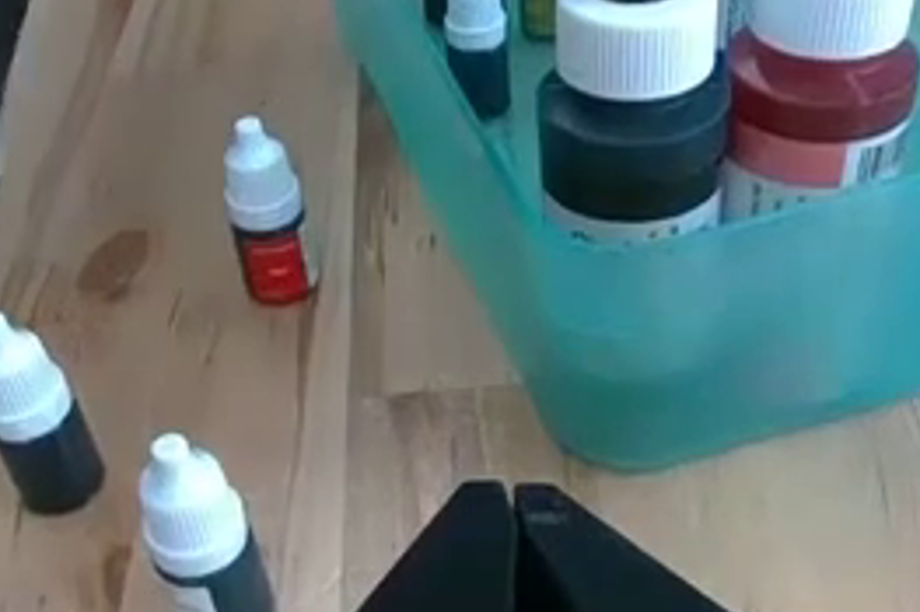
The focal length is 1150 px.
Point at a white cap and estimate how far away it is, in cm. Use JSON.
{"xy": [194, 505], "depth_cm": 19.6}
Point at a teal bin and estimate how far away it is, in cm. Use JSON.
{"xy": [746, 330], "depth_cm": 20.9}
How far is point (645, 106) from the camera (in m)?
0.191
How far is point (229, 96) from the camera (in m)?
0.374
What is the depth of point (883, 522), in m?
0.224
